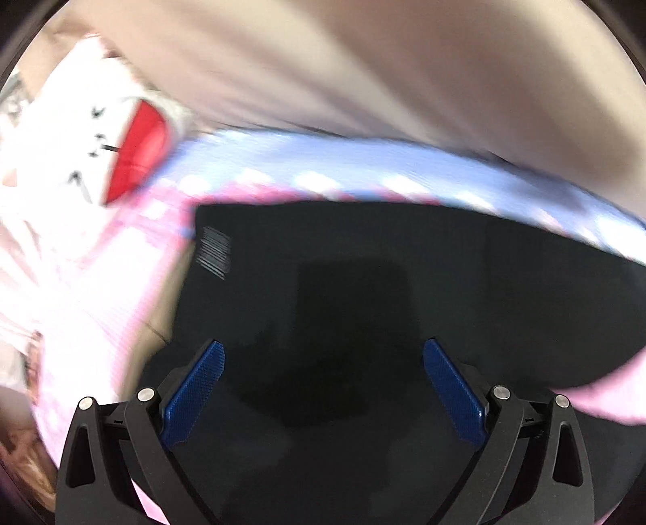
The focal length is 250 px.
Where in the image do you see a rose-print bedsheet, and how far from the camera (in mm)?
[363,162], 302 mm

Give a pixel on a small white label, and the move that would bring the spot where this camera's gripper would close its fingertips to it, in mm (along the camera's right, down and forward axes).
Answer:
(214,253), offset (-120, -56, 129)

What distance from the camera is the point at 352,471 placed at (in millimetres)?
145

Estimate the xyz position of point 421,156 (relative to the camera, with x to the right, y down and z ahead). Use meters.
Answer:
(0.134, -0.157, 0.297)

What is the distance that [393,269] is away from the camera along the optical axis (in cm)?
22.3

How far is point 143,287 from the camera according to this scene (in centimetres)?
25.2

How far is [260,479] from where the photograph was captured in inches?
5.71

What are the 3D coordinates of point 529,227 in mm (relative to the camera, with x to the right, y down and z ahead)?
(253, -55, 226)

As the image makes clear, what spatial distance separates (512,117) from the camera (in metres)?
0.177

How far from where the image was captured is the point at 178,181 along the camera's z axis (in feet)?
1.119

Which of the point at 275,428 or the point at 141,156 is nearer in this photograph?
the point at 275,428

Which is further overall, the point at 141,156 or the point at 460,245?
the point at 141,156

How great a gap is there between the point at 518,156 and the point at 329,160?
0.270 metres

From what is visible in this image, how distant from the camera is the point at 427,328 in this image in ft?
0.624

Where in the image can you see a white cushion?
(81, 133)

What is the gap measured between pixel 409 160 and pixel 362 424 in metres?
0.305

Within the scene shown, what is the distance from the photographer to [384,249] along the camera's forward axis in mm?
235

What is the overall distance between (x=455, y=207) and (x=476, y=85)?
144mm

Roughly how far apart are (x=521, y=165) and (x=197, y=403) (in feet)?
1.432
